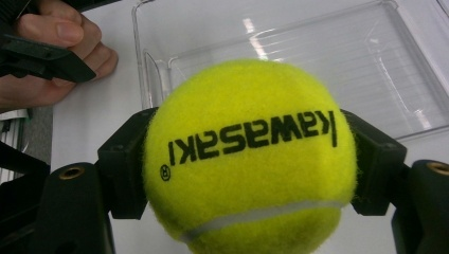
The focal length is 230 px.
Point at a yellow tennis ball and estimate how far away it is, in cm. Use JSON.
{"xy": [250, 166], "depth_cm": 5.8}
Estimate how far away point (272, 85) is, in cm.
6.5
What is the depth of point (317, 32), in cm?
24.5
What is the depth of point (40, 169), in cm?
48.0
